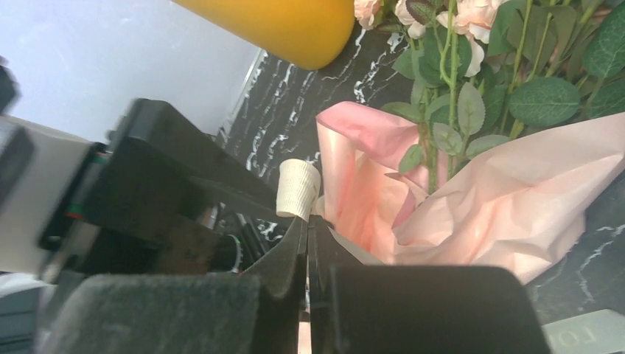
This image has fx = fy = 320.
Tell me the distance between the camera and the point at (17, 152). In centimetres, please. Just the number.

11.5

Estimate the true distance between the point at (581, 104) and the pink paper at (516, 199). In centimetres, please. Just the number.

7.1

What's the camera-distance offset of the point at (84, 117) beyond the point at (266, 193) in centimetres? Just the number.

42.4

